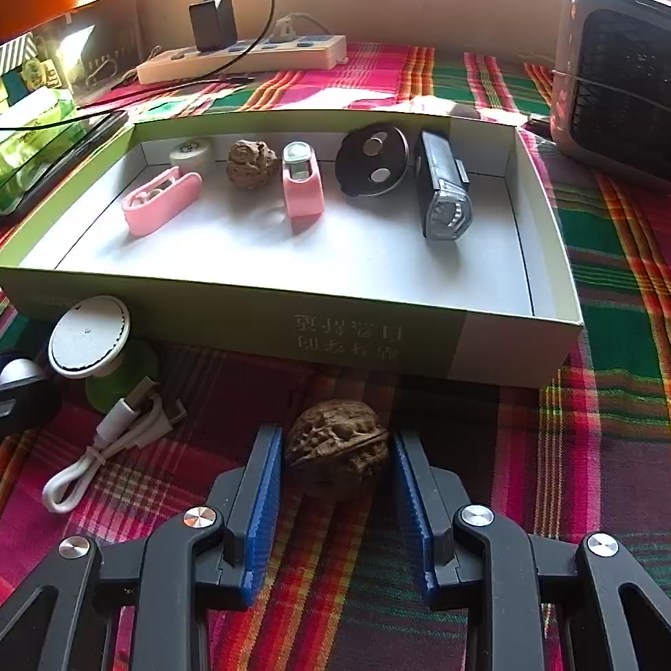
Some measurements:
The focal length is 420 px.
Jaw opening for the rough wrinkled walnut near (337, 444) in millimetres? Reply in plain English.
Close to 28 mm.

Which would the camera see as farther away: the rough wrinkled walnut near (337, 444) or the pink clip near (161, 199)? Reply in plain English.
It's the pink clip.

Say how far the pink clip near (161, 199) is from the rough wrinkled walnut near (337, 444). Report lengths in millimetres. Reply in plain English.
Roughly 164 mm in a straight line.

